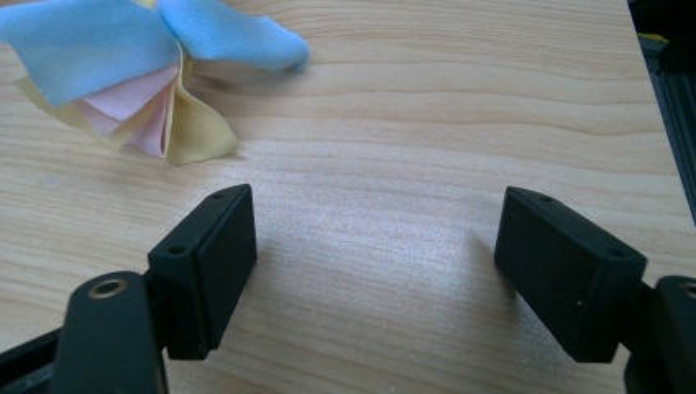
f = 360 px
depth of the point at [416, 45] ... 14 centimeters.
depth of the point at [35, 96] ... 9 centimeters.
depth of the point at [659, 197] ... 11 centimeters.
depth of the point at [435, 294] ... 10 centimeters.
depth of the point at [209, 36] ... 11 centimeters.
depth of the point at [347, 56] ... 14 centimeters.
